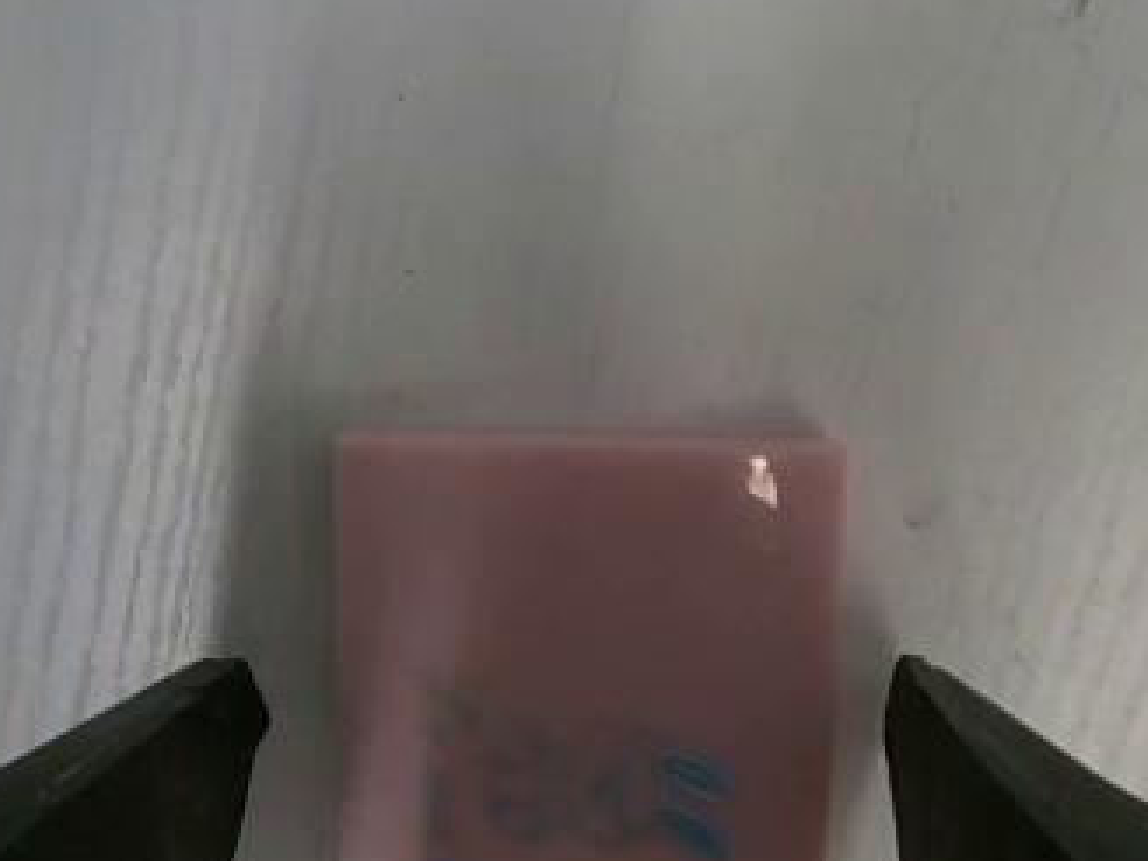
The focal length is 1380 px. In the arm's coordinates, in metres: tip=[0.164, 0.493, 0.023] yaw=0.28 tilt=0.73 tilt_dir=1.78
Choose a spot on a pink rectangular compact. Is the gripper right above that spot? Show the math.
Pink rectangular compact: at (589, 628)
Where the gripper would land: (566, 694)
Gap right in the picture ≈ 0.002 m
Gap up in the picture ≈ 0.009 m
Picture right, in the arm's axes = (cos(yaw), sin(yaw)) = (cos(0.28), sin(0.28)) = (0.961, 0.276)
Picture up, in the arm's axes = (-sin(yaw), cos(yaw)) = (-0.276, 0.961)
Move = gap right × picture right + gap up × picture up = 0.002 × (0.961, 0.276) + 0.009 × (-0.276, 0.961) = (-0.001, 0.009) m
New position = tip + move = (0.164, 0.493) + (-0.001, 0.009) = (0.163, 0.502) m
Length of the move = √((-0.001)² + 0.009²) = 0.009 m
Lined up (within 0.02 m)? 0.009 < 0.02, so yes
